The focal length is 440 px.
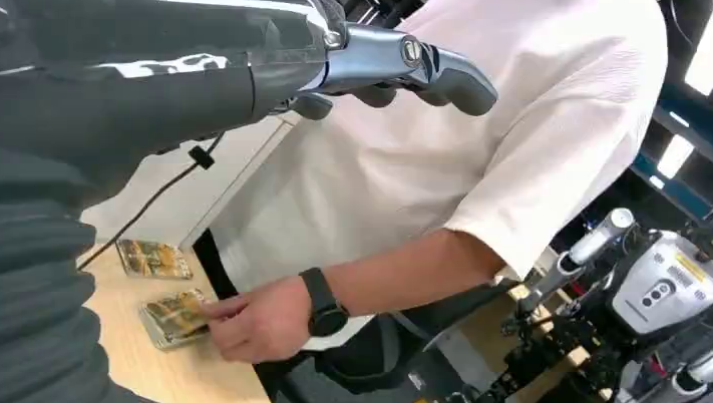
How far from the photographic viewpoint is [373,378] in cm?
119.1

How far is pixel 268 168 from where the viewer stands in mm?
637

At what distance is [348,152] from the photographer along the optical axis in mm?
571

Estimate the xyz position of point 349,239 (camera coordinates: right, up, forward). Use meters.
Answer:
(-0.008, -0.050, 0.579)

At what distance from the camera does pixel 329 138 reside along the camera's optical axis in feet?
1.932

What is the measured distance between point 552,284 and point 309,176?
1495 mm

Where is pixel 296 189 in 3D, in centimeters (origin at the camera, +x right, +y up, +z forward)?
(-8.2, 1.6, 61.0)

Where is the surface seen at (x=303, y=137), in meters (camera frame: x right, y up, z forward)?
(-0.073, 0.089, 0.612)

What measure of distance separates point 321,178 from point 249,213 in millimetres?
129

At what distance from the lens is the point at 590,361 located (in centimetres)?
164.5

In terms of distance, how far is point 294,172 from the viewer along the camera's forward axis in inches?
24.16

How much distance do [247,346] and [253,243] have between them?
20.2 centimetres

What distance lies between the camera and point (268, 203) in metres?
0.630

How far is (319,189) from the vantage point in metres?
0.592

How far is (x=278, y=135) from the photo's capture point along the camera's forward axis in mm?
564
